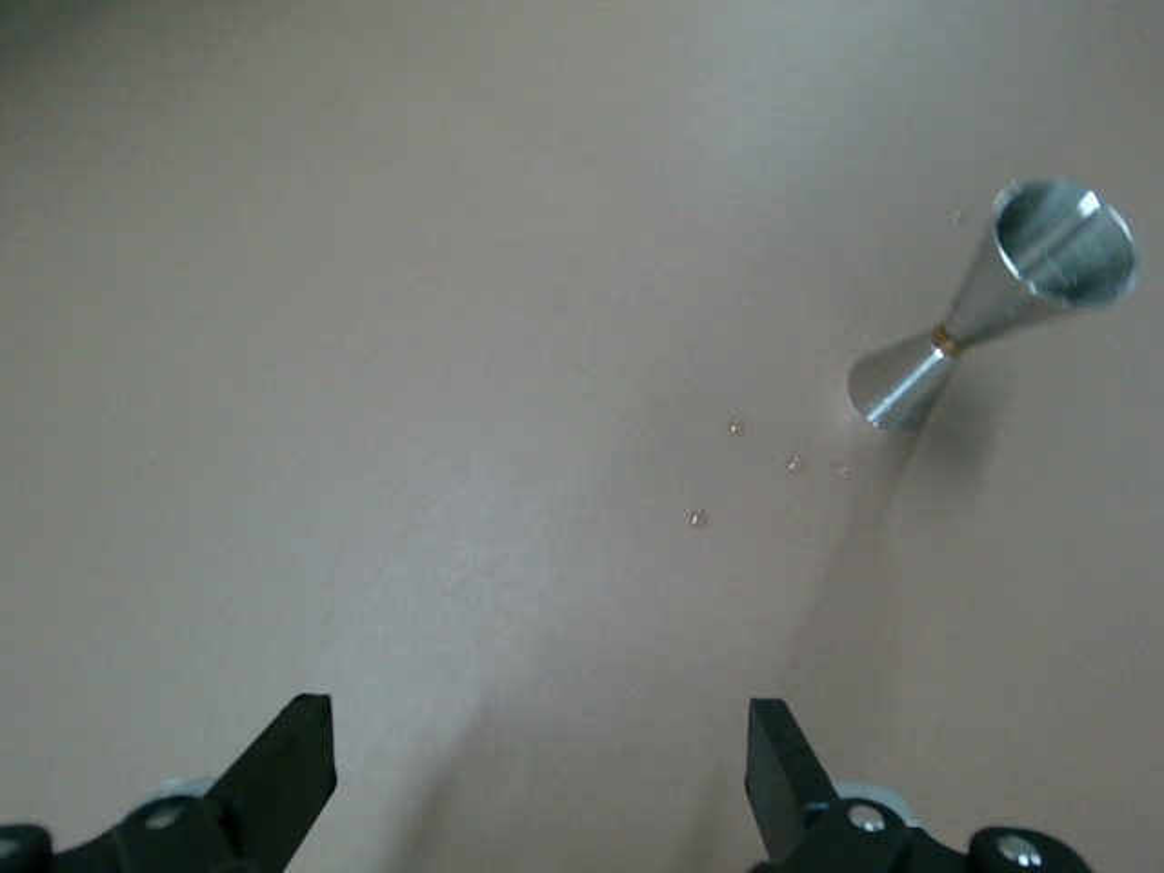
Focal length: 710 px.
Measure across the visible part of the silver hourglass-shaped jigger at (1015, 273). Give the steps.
True span ≈ 12.1 cm
Edge pixels: (846, 386), (1114, 208)
Span in pixels = √((1114 - 846)² + (386 - 208)²) = 322 px
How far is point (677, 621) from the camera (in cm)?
27.7
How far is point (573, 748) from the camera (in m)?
0.256
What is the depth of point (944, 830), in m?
0.258
